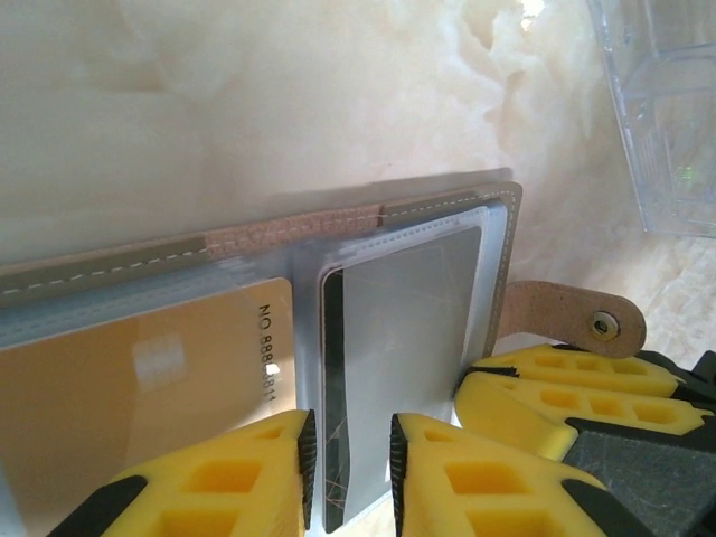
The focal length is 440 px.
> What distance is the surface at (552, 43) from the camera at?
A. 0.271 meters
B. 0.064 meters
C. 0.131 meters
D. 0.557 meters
C. 0.131 meters
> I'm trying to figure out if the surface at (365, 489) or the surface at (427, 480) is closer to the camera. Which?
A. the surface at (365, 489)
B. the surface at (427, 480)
B. the surface at (427, 480)
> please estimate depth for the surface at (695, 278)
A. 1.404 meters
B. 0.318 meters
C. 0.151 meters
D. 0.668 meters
B. 0.318 meters
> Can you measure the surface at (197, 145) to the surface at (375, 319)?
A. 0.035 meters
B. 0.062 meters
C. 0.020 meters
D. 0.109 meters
B. 0.062 meters
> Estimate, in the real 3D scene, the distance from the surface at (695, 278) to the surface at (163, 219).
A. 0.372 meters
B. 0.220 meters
A. 0.372 meters
